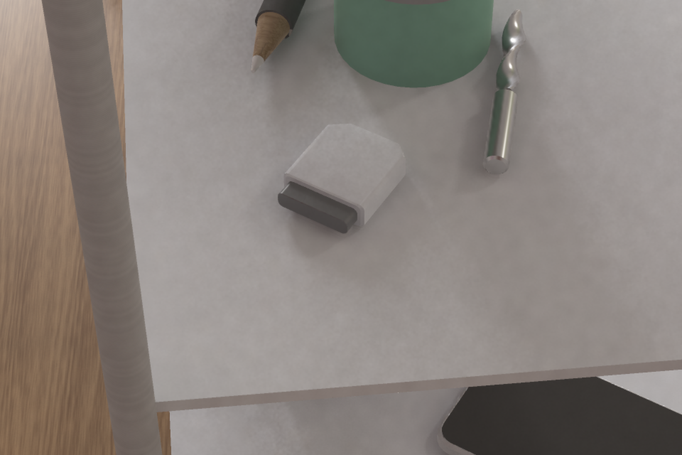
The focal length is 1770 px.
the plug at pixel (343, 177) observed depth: 60.9 centimetres
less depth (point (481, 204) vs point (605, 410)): Point (481, 204)
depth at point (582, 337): 57.5 centimetres
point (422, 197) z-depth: 61.8 centimetres
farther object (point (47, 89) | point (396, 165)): Point (47, 89)
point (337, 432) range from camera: 84.7 centimetres
